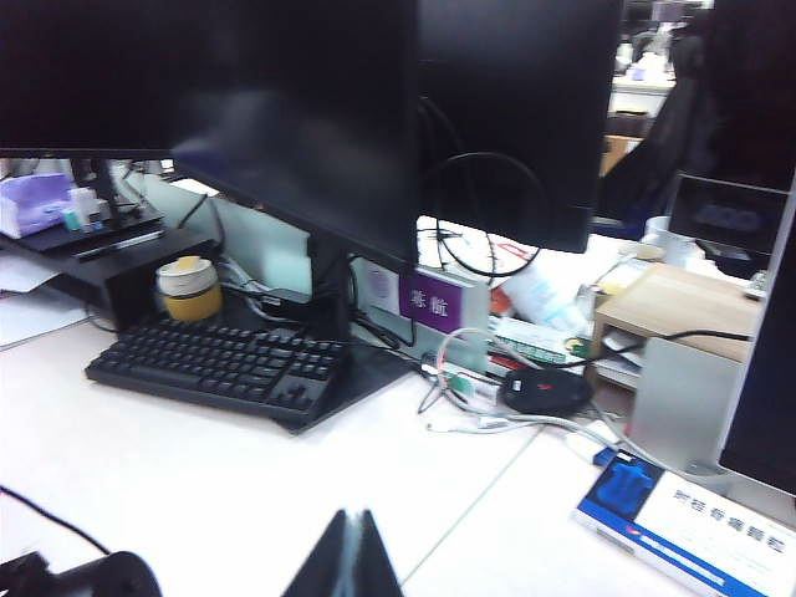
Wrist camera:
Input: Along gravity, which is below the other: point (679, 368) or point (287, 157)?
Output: point (679, 368)
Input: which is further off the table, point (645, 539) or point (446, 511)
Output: point (645, 539)
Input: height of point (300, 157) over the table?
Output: ~33.5 cm
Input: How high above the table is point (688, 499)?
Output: ~3.5 cm
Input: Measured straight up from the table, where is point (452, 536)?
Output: ~0.0 cm
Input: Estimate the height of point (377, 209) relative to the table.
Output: ~30.8 cm
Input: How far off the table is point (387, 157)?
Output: ~36.1 cm
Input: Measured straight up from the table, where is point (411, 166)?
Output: ~35.7 cm
